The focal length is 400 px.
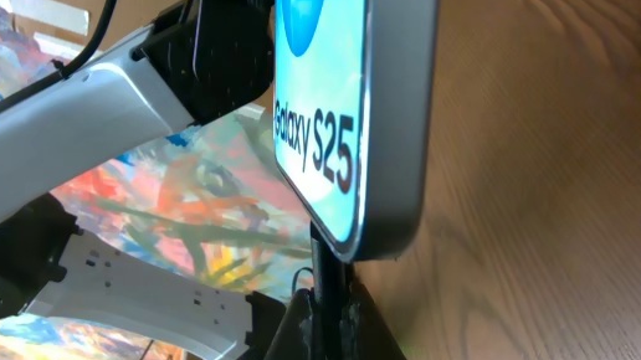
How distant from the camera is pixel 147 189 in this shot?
1052 mm

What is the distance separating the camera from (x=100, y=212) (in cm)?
108.7

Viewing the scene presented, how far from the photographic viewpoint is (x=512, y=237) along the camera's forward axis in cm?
34.3

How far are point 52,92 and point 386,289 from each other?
396 mm

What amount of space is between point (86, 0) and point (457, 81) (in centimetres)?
67.1

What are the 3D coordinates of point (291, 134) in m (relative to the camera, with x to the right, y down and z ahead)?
(-0.006, -0.009, 0.076)

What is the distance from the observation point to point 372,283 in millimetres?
521

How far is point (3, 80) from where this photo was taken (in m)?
0.80

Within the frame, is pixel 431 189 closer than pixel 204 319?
No

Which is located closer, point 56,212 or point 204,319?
point 56,212

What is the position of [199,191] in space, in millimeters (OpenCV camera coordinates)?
(-324, 31, 1078)

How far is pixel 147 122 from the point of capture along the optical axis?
9.28 inches

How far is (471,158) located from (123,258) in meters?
0.35

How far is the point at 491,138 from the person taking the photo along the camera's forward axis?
39.3 centimetres

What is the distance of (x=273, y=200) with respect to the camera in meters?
1.12

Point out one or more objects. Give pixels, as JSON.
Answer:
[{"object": "plug", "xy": [327, 277]}]

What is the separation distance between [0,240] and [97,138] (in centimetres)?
12.6

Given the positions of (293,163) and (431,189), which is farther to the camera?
(431,189)
